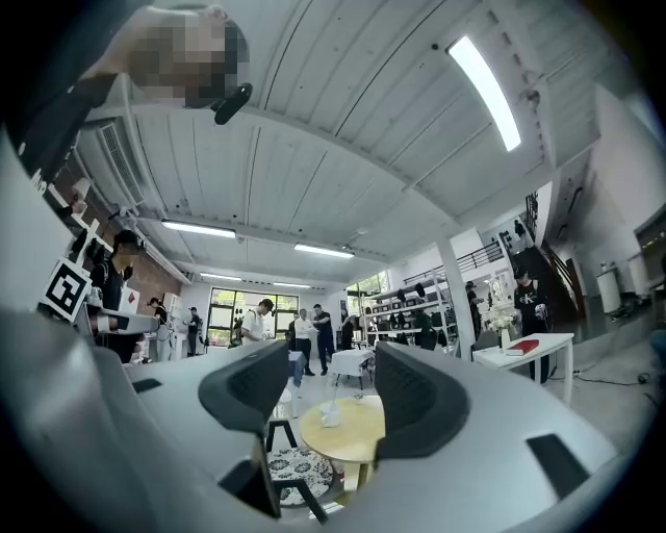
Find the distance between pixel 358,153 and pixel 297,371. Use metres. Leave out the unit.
2.520
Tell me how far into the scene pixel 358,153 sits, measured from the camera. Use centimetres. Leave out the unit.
136.7
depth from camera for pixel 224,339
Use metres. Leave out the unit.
4.781
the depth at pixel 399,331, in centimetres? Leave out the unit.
276.0
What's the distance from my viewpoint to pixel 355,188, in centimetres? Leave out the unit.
199.6
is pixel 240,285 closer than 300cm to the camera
no
